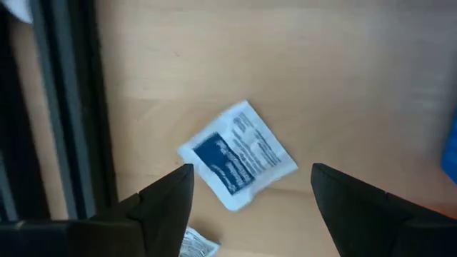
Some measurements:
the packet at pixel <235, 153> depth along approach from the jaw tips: 0.016 m
